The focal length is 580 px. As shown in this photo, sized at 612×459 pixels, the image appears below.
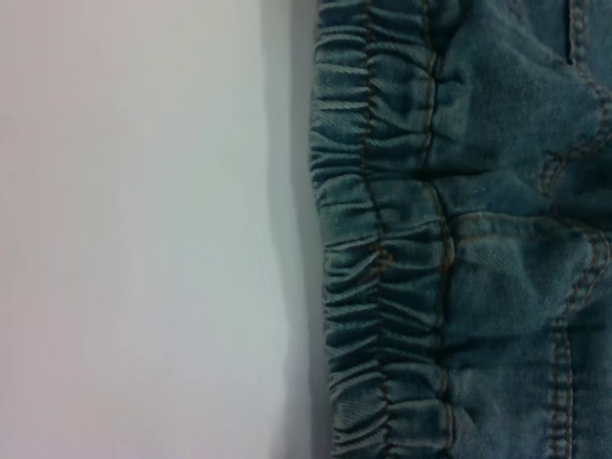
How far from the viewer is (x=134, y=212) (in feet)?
0.575

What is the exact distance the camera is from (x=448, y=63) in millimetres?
219

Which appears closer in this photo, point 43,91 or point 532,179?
point 43,91

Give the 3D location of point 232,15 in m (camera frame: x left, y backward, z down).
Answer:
(0.022, -0.197, -0.073)

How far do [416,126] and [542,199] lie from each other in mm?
63

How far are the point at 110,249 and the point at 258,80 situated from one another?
0.247 feet

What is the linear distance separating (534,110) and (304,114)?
0.089 metres

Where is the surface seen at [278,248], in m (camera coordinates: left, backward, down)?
(0.007, -0.194, 0.005)

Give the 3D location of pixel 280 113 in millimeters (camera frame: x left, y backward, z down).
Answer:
(6, -201, -42)

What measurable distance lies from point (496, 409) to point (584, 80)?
0.425ft

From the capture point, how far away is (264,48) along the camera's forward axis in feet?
0.659

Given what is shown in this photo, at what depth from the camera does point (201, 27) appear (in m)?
0.191

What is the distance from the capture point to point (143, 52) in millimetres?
181

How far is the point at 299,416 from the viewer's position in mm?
192

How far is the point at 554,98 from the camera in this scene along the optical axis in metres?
0.224

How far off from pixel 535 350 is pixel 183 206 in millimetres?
139

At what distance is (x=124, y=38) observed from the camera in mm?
179

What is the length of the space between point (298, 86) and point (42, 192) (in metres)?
0.092

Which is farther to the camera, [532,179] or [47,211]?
[532,179]

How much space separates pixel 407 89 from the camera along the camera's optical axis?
21.3 cm
